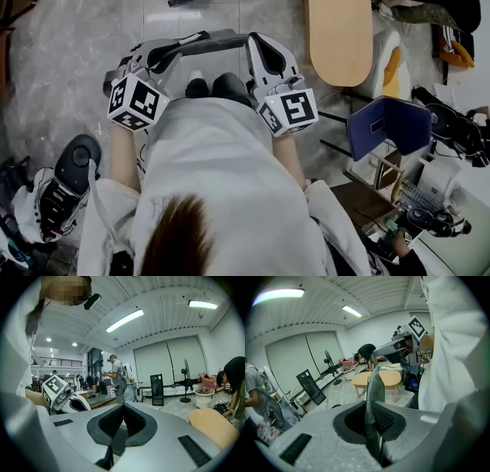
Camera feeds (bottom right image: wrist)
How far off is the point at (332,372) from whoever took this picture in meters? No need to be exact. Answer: From the lens, the point at (332,372) is about 2.6m away.
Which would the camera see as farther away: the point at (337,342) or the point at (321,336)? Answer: Ranking the point at (337,342) and the point at (321,336) by depth, the farther comes out as the point at (337,342).
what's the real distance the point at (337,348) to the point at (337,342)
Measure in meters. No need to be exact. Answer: The direct distance between the point at (337,348) and the point at (337,342) works out to 0.4m.
